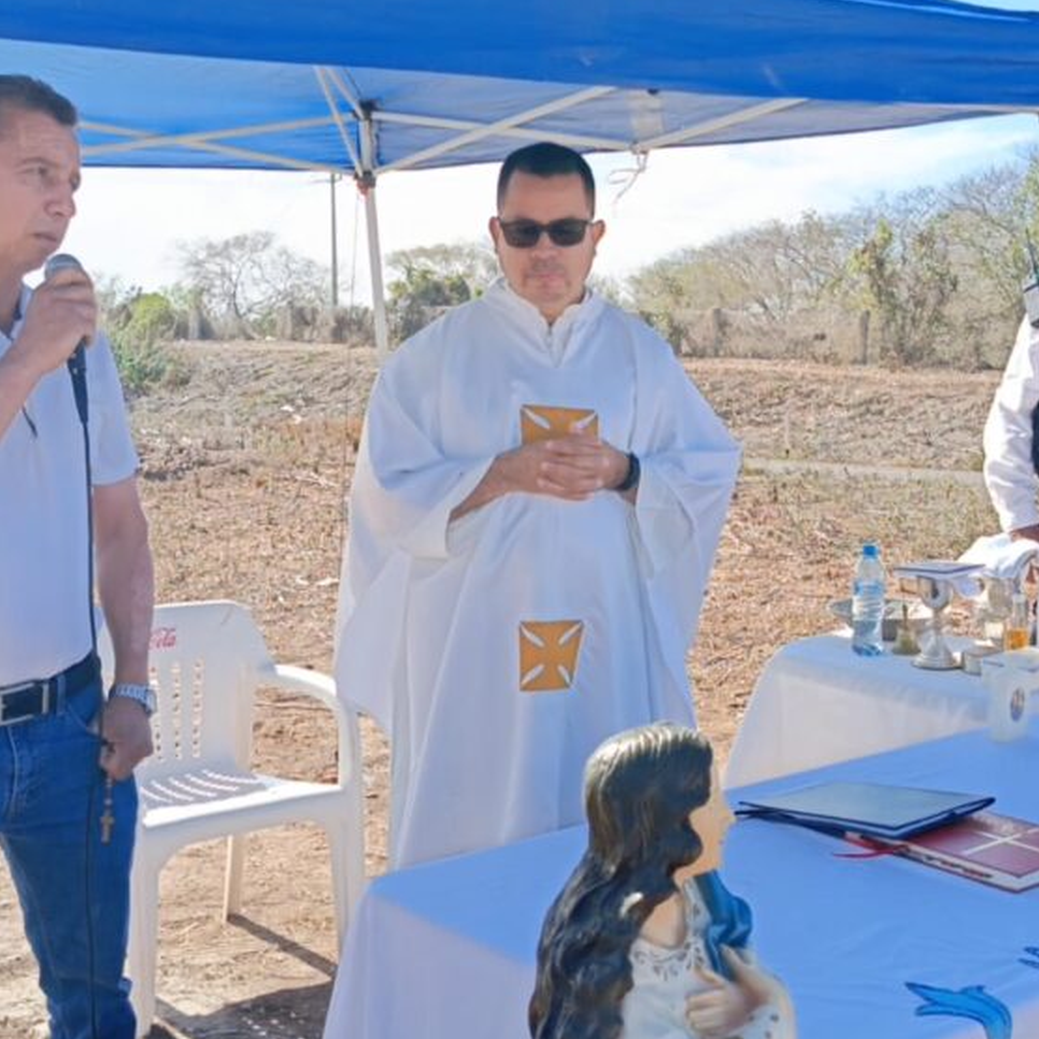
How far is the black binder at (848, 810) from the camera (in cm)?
215.4
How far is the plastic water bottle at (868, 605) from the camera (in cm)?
345.9
